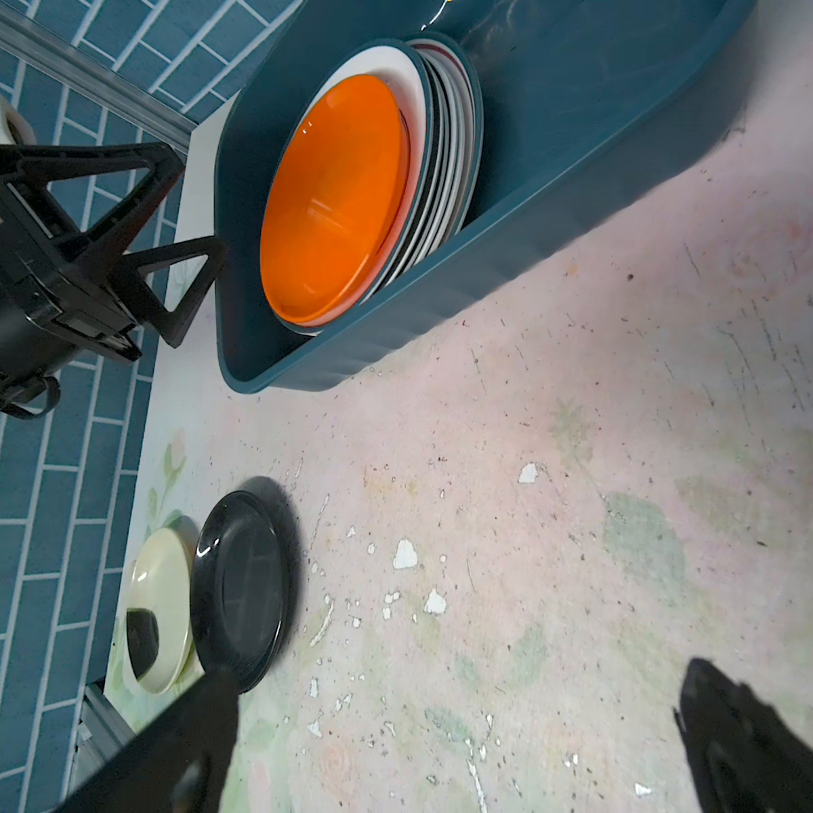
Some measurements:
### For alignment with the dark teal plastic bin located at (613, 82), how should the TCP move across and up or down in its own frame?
right: 9.1 cm, up: 13.1 cm

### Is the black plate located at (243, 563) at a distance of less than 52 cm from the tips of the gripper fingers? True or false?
true

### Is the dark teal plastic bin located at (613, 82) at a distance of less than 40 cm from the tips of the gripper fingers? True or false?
true

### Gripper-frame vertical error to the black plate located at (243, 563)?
down: 18.8 cm

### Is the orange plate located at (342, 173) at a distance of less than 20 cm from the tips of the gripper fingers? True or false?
false

